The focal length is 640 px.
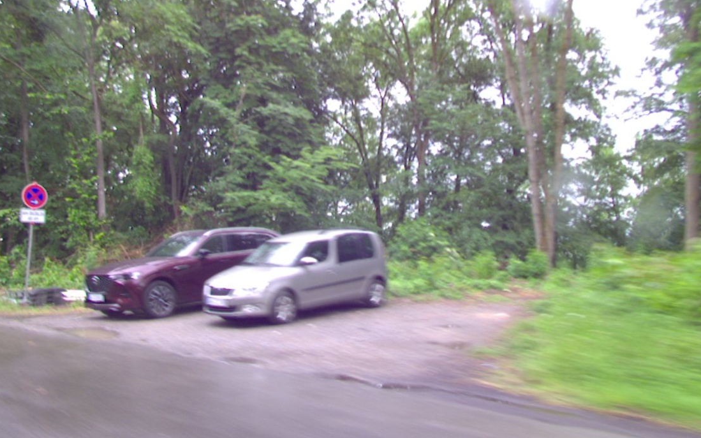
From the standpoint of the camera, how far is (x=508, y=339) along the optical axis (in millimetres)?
9150

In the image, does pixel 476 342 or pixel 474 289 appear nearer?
pixel 476 342

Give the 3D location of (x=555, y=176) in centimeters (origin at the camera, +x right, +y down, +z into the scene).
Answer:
(776, -157, 2437)

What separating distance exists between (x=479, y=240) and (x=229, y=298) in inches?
622

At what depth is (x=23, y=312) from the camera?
15056 mm

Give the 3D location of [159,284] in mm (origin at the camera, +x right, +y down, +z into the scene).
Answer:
(-3836, 1277, 12685)

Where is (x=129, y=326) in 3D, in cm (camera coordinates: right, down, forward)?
(-414, 196, 1175)

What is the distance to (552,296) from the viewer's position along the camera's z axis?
1325cm

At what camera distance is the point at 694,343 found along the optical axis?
6548 mm

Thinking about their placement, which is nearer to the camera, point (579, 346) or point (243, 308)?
point (579, 346)

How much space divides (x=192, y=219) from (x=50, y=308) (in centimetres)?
798

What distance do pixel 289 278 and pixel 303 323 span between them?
893 millimetres

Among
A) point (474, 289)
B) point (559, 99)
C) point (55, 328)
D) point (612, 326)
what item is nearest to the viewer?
point (612, 326)

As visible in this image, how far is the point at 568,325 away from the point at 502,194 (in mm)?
18819

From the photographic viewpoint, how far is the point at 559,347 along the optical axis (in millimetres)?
7991

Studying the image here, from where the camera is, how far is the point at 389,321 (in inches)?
449

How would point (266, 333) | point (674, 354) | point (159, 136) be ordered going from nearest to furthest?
point (674, 354)
point (266, 333)
point (159, 136)

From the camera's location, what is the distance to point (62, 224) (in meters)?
25.8

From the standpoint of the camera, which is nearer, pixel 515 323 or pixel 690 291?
pixel 690 291

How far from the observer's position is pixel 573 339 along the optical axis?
7080 mm

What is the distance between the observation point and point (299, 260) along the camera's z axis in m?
11.4

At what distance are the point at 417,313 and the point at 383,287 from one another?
1082 millimetres

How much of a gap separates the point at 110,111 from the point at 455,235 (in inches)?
642
